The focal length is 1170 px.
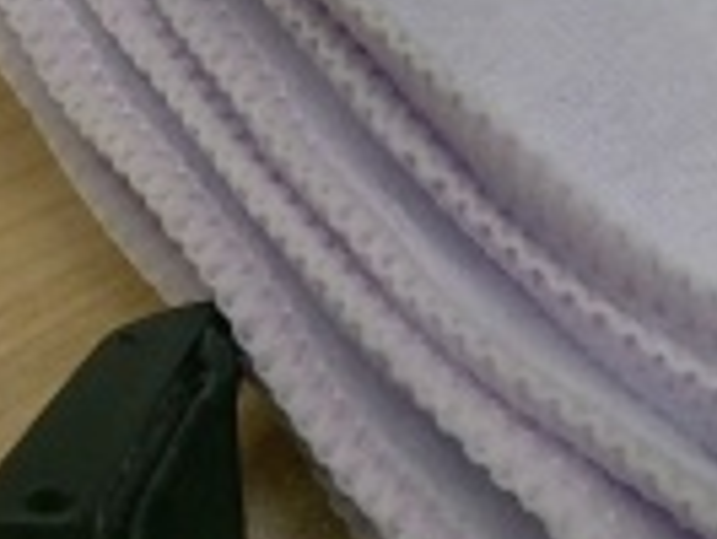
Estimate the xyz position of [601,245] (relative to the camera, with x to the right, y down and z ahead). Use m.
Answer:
(0.018, -0.002, 0.084)

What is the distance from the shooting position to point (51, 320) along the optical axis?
116mm

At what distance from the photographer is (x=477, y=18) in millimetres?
94

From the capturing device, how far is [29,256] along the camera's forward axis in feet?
0.392

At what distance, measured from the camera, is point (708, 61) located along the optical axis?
3.69 inches

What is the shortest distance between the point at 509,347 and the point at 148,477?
0.087 ft

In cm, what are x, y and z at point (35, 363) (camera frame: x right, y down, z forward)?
(-3.1, 0.9, 11.4)

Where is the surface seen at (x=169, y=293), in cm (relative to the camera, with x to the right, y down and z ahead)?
(-1.5, 0.2, 9.7)

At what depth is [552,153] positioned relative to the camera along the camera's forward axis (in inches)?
3.51

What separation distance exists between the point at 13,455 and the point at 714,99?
59mm

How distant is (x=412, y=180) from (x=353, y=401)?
0.018 m

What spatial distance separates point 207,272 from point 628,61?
0.037 meters

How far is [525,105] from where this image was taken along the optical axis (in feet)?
0.298

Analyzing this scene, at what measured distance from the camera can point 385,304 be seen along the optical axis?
0.087 meters

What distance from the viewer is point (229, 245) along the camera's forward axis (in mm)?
92

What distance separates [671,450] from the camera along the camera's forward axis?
0.262ft
